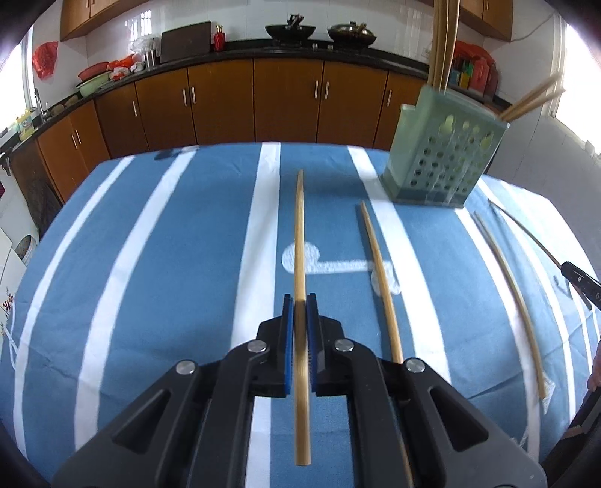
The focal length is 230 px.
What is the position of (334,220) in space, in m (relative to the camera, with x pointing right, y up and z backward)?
(0.036, 0.025, -0.234)

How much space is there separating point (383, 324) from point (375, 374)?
11.0cm

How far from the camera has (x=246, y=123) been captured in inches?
49.04

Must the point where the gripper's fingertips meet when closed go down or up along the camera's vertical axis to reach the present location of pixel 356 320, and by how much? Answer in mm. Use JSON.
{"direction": "down", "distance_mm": 22}

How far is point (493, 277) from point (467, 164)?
0.459 ft

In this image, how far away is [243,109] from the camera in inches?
46.02

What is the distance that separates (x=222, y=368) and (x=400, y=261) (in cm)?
18.6

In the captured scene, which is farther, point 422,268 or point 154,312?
point 422,268

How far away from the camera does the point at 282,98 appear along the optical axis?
3.739 feet

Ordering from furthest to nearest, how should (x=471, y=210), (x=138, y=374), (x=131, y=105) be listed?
(x=131, y=105) > (x=471, y=210) > (x=138, y=374)

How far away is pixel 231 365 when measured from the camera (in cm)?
6.6

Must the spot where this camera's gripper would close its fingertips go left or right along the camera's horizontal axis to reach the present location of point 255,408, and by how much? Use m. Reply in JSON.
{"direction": "left", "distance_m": 0.027}

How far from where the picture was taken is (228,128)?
1258 millimetres

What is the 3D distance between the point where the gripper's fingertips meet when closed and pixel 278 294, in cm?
4.7

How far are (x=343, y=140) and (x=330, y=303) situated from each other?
1.424 m

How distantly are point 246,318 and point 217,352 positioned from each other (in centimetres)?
3.3

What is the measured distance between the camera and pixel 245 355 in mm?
72

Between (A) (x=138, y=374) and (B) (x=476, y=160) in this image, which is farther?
(B) (x=476, y=160)

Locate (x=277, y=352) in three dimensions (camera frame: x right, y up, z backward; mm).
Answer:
(-8, -39, -78)

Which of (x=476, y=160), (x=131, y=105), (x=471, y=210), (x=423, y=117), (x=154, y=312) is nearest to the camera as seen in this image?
(x=154, y=312)

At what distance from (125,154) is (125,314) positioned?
1.747 metres

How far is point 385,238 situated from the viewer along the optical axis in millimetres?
223

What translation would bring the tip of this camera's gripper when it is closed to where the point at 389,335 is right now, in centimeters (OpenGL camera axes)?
(6.7, -3.2, -2.4)

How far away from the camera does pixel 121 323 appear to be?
140 millimetres

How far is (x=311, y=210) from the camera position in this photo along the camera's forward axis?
0.241 meters

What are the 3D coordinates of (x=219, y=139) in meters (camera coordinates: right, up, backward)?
(-0.511, 0.676, -1.305)

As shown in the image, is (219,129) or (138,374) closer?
(138,374)
